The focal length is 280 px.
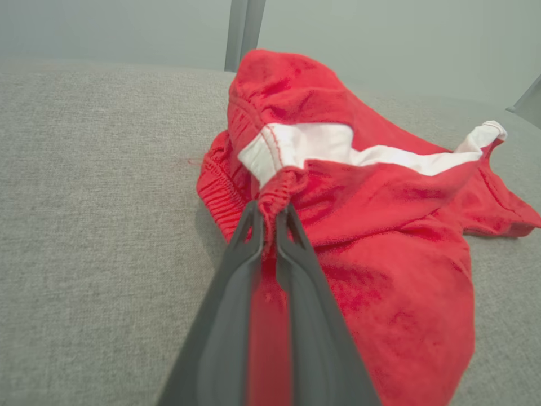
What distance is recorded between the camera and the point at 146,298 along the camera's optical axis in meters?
0.123

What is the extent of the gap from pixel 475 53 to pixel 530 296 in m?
0.805

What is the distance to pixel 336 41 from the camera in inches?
23.42

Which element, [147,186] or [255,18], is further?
[255,18]

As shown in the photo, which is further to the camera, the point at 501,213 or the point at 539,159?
the point at 539,159

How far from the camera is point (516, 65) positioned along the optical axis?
2.618 ft

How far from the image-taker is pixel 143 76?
248 millimetres

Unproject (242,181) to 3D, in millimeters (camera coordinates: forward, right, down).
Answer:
(144, -14, -11)

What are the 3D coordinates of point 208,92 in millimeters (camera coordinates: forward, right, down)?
(258, -59, -105)

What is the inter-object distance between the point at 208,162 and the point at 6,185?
10.8 centimetres

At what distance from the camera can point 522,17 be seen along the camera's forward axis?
2.227 ft

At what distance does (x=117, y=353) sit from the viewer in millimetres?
107

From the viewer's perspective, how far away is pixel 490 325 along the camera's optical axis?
0.162 meters

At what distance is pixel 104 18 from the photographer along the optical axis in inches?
17.03

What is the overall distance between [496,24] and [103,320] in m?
0.990

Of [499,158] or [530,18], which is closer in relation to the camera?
[499,158]

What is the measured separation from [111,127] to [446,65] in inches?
33.61
